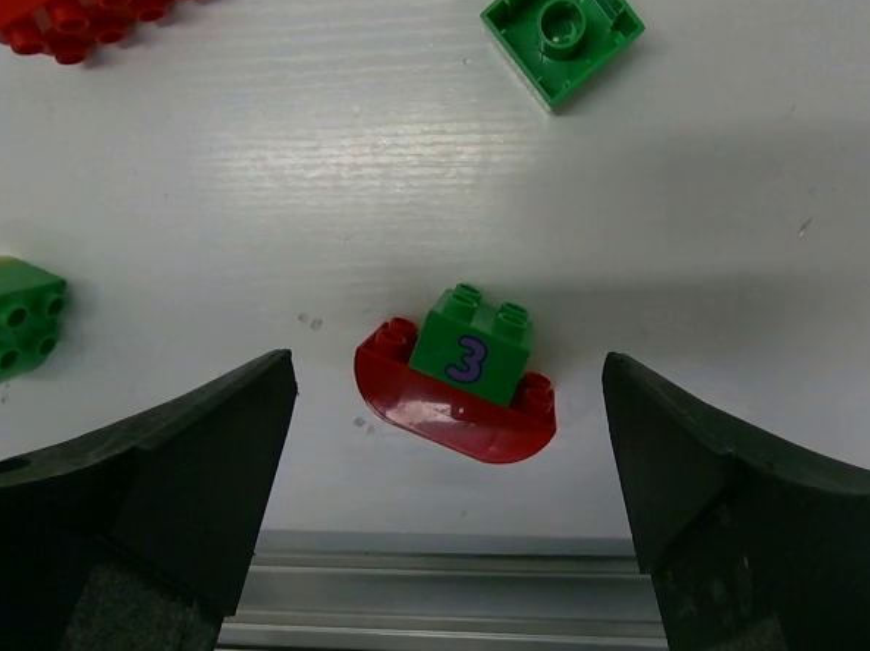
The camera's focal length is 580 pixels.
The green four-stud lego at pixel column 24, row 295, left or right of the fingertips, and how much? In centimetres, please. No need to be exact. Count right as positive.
-15

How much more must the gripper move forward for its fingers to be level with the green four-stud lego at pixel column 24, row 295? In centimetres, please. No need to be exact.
4

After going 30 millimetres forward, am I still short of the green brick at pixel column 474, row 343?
no

